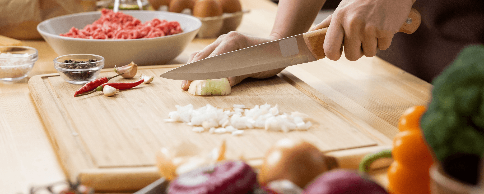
The vector from the raw ground meat at (124, 28) to the white ceramic bowl at (121, 46) has a length of 0.09 m.
Seen from the camera, the raw ground meat at (124, 28) lies at a depth of 0.89 m.
Measured in 3D, the distance from the chef knife at (268, 54) to the point at (470, 102) is 0.35 m.
